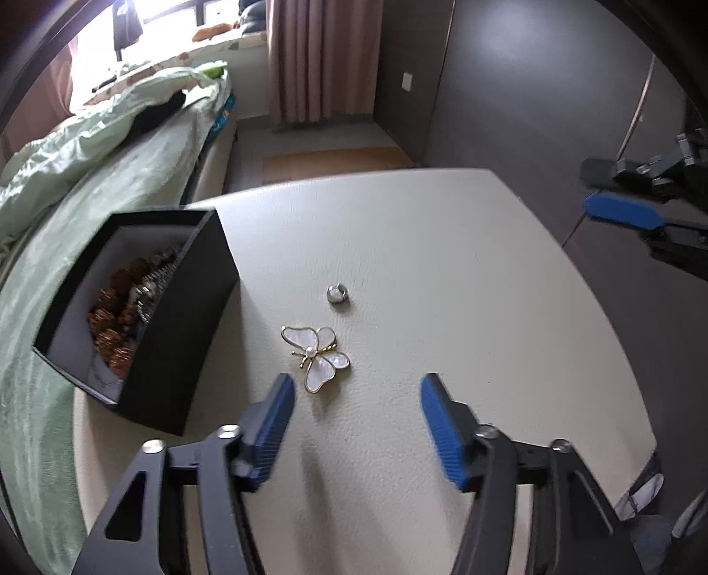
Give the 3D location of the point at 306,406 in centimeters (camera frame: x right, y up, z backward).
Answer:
(-2.5, -5.1, -13.2)

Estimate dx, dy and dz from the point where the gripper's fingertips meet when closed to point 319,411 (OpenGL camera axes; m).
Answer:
(-0.018, -0.018, -0.001)

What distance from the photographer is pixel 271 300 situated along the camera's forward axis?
0.166 meters

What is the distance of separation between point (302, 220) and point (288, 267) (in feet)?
0.165

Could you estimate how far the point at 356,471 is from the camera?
0.115 m

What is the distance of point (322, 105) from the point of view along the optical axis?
3.891ft

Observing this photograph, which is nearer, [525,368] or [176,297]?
[176,297]

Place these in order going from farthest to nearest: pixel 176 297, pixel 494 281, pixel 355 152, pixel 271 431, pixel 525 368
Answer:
pixel 355 152 > pixel 494 281 > pixel 525 368 > pixel 176 297 > pixel 271 431

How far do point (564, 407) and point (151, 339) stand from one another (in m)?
0.230

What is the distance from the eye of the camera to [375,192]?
232mm

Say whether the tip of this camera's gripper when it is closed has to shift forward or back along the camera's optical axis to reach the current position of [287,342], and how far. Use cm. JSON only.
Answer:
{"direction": "forward", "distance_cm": 2.0}

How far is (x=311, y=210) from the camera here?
21.4 cm

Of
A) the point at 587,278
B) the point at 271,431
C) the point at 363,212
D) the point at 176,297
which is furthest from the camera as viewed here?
the point at 587,278

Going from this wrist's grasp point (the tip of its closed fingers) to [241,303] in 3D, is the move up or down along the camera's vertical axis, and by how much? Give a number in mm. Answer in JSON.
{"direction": "up", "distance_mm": 38}

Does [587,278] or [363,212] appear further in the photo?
[587,278]

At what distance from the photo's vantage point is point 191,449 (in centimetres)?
6.6

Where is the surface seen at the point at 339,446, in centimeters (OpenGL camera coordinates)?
(-0.8, -6.8, -12.2)

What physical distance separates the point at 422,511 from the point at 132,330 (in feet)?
0.617

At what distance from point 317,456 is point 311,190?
211mm

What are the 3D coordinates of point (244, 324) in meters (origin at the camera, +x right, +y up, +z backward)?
(-0.067, -0.010, -0.156)

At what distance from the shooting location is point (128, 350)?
0.374 feet

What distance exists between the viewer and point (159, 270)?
137mm

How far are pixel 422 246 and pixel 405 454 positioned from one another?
0.472 feet

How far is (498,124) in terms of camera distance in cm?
56.6

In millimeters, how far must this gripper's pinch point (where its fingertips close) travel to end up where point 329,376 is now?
17

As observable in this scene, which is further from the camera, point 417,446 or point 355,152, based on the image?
point 355,152

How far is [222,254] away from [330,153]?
118.3 centimetres
